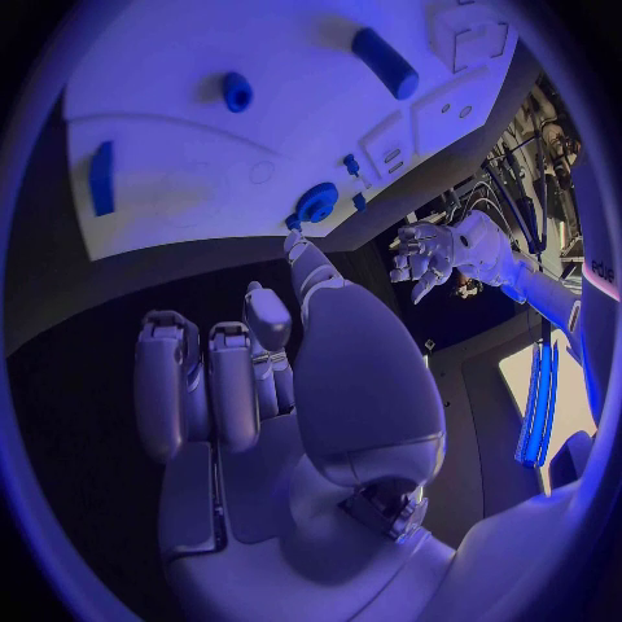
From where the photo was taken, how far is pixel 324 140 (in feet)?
0.417

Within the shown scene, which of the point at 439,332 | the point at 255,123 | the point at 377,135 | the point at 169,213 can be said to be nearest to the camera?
the point at 255,123

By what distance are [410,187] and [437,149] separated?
0.133 m

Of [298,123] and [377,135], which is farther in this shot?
[377,135]

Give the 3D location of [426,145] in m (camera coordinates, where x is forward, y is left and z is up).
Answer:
(0.173, -0.175, 0.191)

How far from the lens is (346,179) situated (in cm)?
20.4

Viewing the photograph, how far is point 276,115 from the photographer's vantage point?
81 mm

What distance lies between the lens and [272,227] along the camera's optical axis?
0.765 feet

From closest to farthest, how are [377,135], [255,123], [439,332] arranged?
[255,123]
[377,135]
[439,332]

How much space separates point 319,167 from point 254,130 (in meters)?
0.098

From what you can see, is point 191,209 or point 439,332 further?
point 439,332

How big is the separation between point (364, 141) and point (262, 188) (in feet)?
0.369

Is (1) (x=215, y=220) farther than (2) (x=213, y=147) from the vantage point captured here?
Yes

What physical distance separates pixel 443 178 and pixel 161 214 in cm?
58.8

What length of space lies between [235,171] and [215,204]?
0.034 metres

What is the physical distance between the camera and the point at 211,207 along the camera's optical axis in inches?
5.39

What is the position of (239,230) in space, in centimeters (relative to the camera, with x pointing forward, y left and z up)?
(19.5, 8.0, 7.8)

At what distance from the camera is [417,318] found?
2.691 metres

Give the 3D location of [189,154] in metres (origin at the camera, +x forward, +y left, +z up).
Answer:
(0.080, 0.074, 0.080)

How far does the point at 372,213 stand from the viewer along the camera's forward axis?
1.285ft

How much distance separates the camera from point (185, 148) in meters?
0.075

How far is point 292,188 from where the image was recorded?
0.175m

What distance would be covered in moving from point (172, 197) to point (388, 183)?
318 millimetres
